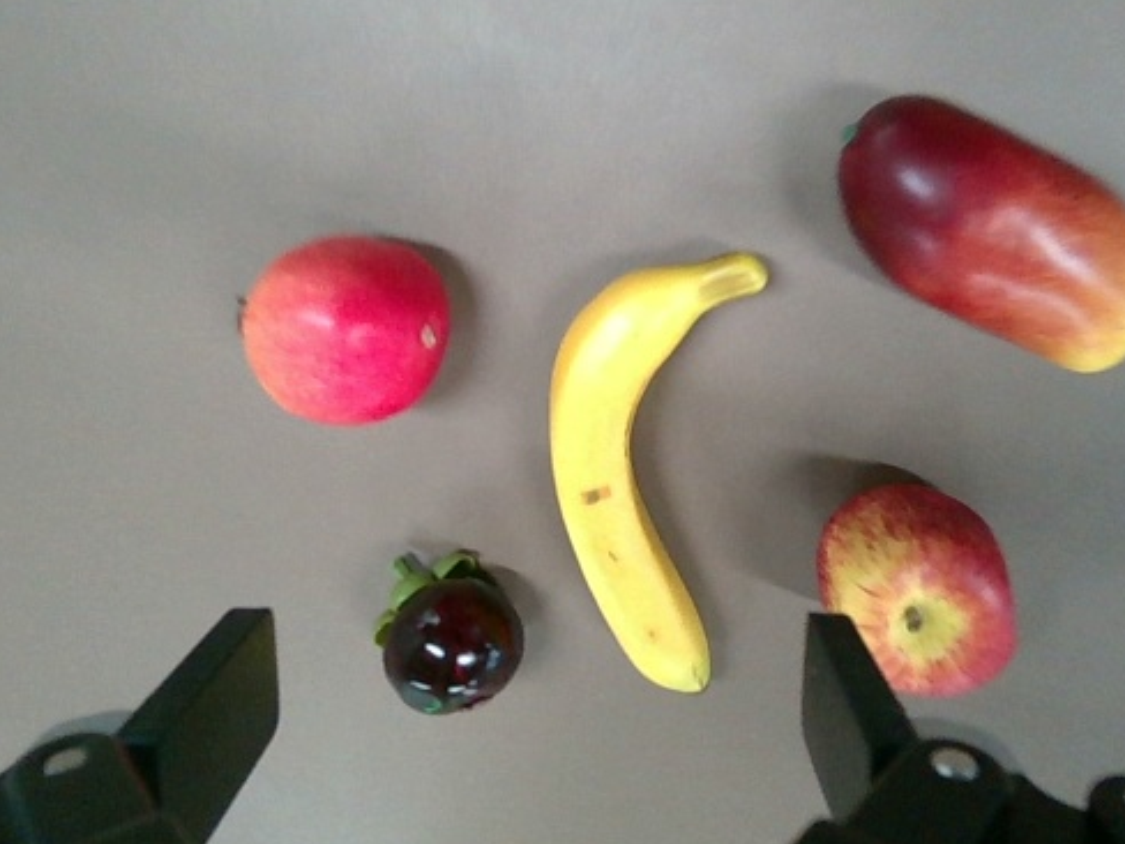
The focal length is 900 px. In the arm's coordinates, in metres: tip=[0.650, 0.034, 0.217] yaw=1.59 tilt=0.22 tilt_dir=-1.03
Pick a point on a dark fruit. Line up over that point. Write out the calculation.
Dark fruit: pixel (452, 628)
Where the gripper would land: (667, 369)
Gap right in the image ≈ -0.087 m
Gap up in the image ≈ -0.105 m
Image right, in the arm's axes = (cos(yaw), sin(yaw)) = (cos(1.59), sin(1.59)) = (-0.019, 1.000)
Image up, in the arm's axes = (-sin(yaw), cos(yaw)) = (-1.000, -0.019)
Move = gap right × image right + gap up × image up = -0.087 × (-0.019, 1.000) + (-0.105) × (-1.000, -0.019) = (0.107, -0.085) m
Goal = tip + move = (0.650, 0.034) + (0.107, -0.085) = (0.757, -0.051) m
Length of the move = √(0.107² + (-0.085)²) = 0.137 m
Already lined up (within 0.02 m)? 0.137 ≥ 0.02, so no
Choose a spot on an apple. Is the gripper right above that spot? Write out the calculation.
Apple: pixel (914, 566)
Where the gripper would land: (667, 369)
Gap right in the image ≈ 0.092 m
Gap up in the image ≈ -0.054 m
Image right, in the arm's axes = (cos(yaw), sin(yaw)) = (cos(1.59), sin(1.59)) = (-0.019, 1.000)
Image up, in the arm's axes = (-sin(yaw), cos(yaw)) = (-1.000, -0.019)
Move = gap right × image right + gap up × image up = 0.092 × (-0.019, 1.000) + (-0.054) × (-1.000, -0.019) = (0.052, 0.093) m
Goal = tip + move = (0.650, 0.034) + (0.052, 0.093) = (0.702, 0.127) m
Length of the move = √(0.052² + 0.093²) = 0.107 m
Lined up (within 0.02 m)? 0.107 ≥ 0.02, so no
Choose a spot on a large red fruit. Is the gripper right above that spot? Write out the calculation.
Large red fruit: pixel (985, 224)
Where the gripper would land: (667, 369)
Gap right in the image ≈ 0.108 m
Gap up in the image ≈ 0.065 m
Image right, in the arm's axes = (cos(yaw), sin(yaw)) = (cos(1.59), sin(1.59)) = (-0.019, 1.000)
Image up, in the arm's axes = (-sin(yaw), cos(yaw)) = (-1.000, -0.019)
Move = gap right × image right + gap up × image up = 0.108 × (-0.019, 1.000) + 0.065 × (-1.000, -0.019) = (-0.067, 0.107) m
Goal = tip + move = (0.650, 0.034) + (-0.067, 0.107) = (0.583, 0.141) m
Length of the move = √((-0.067)² + 0.107²) = 0.126 m
Lined up (within 0.02 m)? 0.126 ≥ 0.02, so no
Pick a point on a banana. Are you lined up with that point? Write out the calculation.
Banana: pixel (637, 321)
Where the gripper would land: (667, 369)
Gap right in the image ≈ -0.007 m
Gap up in the image ≈ 0.027 m
Image right, in the arm's axes = (cos(yaw), sin(yaw)) = (cos(1.59), sin(1.59)) = (-0.019, 1.000)
Image up, in the arm's axes = (-sin(yaw), cos(yaw)) = (-1.000, -0.019)
Move = gap right × image right + gap up × image up = -0.007 × (-0.019, 1.000) + 0.027 × (-1.000, -0.019) = (-0.027, -0.008) m
Goal = tip + move = (0.650, 0.034) + (-0.027, -0.008) = (0.623, 0.026) m
Length of the move = √((-0.027)² + (-0.008)²) = 0.028 m
Lined up (within 0.02 m)? 0.028 ≥ 0.02, so no
